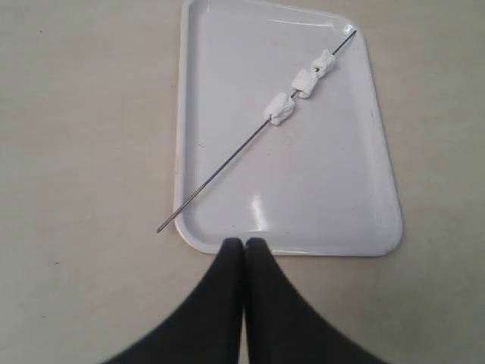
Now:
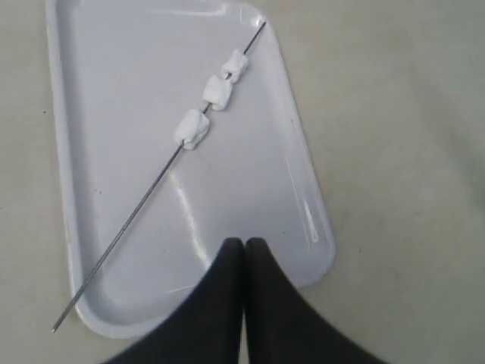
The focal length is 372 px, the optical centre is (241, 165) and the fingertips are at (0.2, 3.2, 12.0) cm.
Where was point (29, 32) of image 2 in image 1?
[168, 29]
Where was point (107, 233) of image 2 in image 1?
[203, 175]
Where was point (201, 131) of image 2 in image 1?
[286, 110]
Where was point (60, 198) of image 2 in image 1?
[174, 143]
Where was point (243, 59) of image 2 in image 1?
[331, 58]
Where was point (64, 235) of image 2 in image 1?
[174, 168]
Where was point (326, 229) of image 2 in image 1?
[395, 212]
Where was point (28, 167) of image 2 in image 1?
[156, 120]
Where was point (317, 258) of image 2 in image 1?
[383, 236]
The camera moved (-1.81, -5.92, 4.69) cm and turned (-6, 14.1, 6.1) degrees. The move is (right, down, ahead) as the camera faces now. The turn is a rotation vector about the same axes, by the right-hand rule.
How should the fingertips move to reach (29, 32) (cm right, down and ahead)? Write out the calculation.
In image 1: (168, 29)
Lens distortion: small
Without the rotation = (168, 29) rotated by (6, -14.1, -6.1) degrees = (41, -17)
Shift in y = -17 − 32 = -49 px
Pixels from centre = -17 − 165 = -182 px
Depth = (focal length × move down − pixels from centre × move ahead) / shift = (372 × (-5.92) − (-182) × 4.69) / (-49) = (-2202.24 − (-853.58)) / (-49) = -1348.66 / (-49) = 27.5 cm
Right of the camera ≈ -15.4 cm
Down from the camera ≈ -9.7 cm
Offset = (right, down, depth) − fingertips = (-15.4, -9.7, 27.5) − (0.2, 3.2, 12.0) = (-15.6, -12.9, 15.5) cm
Between the fingers? no
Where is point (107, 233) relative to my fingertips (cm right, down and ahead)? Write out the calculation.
In image 1: (203, 175)
Lens distortion: small
Without the rotation = (203, 175) rotated by (6, -14.1, -6.1) degrees = (105, 145)
Shift in y = 145 − 233 = -88 px
Pixels from centre = 145 − 165 = -20 px
Depth = (focal length × move down − pixels from centre × move ahead) / shift = (372 × (-5.92) − (-20) × 4.69) / (-88) = (-2202.24 − (-93.8)) / (-88) = -2108.44 / (-88) = 24.0 cm
Right of the camera = (x − centre x) × depth / focal length = (107 − 241) × 24.0 / 372 = -8.6 cm
Down from the camera = (y − centre y) × depth / focal length = (233 − 165) × 24.0 / 372 = 4.4 cm
Offset = (right, down, depth) − fingertips = (-8.6, 4.4, 24.0) − (0.2, 3.2, 12.0) = (-8.8, 1.2, 12.0) cm
Between the fingers? no
